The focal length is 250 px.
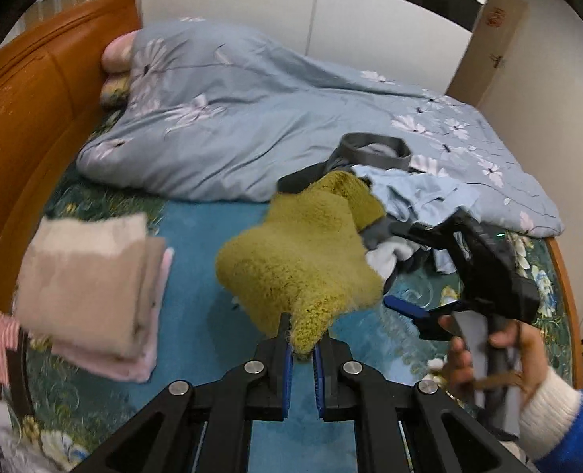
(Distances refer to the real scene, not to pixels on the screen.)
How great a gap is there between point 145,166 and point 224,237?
25.6cm

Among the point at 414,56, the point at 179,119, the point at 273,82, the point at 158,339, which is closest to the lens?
the point at 158,339

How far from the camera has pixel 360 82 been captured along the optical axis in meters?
0.865

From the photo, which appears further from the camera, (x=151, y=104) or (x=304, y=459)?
(x=151, y=104)

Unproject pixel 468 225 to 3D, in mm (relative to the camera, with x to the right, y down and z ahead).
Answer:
(144, -11, 162)

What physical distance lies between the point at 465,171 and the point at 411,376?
0.645 meters

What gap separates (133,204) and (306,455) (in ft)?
2.217

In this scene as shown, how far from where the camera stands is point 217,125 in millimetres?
546

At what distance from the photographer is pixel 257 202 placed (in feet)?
1.843

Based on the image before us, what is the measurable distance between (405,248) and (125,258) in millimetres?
496

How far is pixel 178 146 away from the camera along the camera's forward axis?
1.585 ft

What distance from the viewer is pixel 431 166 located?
24.57 inches

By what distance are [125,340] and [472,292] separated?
0.404 meters

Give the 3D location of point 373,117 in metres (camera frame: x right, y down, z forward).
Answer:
(0.290, -0.428, 0.767)

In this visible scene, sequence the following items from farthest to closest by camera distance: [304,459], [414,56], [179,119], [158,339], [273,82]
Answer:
1. [414,56]
2. [273,82]
3. [179,119]
4. [158,339]
5. [304,459]

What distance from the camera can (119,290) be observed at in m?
0.280

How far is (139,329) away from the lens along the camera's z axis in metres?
0.289

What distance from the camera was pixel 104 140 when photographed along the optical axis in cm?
51.5

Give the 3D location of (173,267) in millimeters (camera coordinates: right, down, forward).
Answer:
(-244, 62, 462)

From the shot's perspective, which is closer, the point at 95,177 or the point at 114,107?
the point at 95,177

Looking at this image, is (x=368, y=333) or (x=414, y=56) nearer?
(x=368, y=333)

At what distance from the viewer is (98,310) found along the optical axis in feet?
0.837

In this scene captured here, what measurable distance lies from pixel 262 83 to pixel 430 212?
68.1cm
